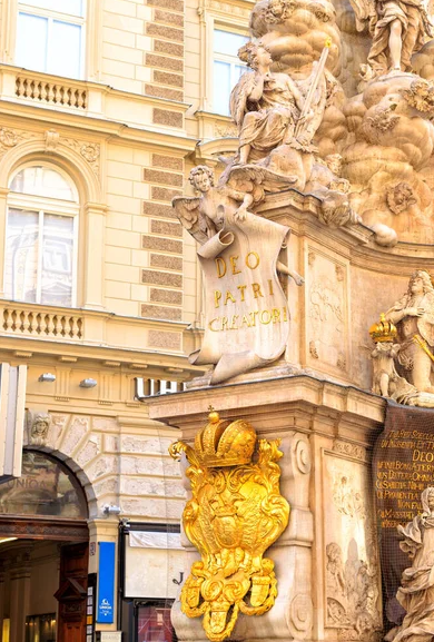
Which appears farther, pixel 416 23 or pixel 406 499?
pixel 416 23

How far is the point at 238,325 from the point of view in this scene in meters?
8.70

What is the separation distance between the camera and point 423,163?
10157mm

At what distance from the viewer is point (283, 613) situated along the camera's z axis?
25.6 feet

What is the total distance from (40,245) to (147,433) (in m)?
3.72

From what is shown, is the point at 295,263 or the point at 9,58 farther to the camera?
the point at 9,58

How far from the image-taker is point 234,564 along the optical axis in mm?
8135

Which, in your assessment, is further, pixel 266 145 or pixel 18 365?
pixel 18 365

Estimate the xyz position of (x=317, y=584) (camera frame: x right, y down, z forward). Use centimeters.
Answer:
(69, 182, 802)

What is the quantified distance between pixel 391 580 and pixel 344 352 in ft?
5.82

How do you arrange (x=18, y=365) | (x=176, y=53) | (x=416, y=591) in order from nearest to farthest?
(x=416, y=591) < (x=18, y=365) < (x=176, y=53)

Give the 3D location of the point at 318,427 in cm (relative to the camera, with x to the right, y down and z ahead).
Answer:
(73, 76, 831)

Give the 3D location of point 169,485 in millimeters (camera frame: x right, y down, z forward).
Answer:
(-808, 2814, 19878)

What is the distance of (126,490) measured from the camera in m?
19.4

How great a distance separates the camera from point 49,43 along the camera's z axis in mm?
20848

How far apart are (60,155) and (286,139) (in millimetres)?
11793

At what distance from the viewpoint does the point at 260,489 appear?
814 centimetres

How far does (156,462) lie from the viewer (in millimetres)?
19861

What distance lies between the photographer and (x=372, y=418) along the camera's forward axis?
8.69 m

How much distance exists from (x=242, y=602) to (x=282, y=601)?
0.28 m

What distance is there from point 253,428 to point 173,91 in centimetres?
1461

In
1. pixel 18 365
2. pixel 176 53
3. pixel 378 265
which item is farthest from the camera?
pixel 176 53

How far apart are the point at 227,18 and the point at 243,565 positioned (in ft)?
55.4
